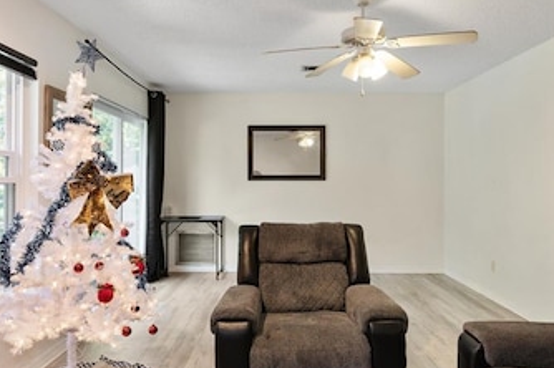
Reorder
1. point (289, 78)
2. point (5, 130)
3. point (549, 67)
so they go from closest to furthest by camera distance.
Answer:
point (5, 130), point (549, 67), point (289, 78)

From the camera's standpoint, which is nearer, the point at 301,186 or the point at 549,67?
the point at 549,67

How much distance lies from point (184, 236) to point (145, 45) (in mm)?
2873

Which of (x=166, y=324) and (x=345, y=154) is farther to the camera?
(x=345, y=154)

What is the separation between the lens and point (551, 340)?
1939 mm

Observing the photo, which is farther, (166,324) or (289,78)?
(289,78)

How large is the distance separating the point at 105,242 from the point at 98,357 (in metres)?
1.01

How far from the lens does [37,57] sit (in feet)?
9.73

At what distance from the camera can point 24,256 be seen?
2.49 m

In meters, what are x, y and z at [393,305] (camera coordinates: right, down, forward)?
(0.61, 0.64, 2.31)

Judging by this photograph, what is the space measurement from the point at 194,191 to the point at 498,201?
3741 mm

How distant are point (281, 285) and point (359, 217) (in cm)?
339

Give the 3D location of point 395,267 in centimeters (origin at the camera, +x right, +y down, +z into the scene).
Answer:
(163, 115, 604)

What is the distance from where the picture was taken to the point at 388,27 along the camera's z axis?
3419mm

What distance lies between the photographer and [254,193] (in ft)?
19.8

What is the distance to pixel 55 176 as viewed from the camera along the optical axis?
8.64 ft

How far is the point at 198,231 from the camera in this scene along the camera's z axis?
19.7 ft

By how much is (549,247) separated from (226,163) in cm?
389

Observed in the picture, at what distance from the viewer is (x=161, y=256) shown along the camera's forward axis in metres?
5.72

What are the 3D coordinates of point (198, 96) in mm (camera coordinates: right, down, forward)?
(-1081, -1193, 6053)

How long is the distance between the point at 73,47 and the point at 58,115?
1.06m

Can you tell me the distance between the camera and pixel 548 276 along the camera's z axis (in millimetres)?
3692

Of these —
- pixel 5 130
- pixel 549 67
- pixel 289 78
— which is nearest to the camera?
pixel 5 130
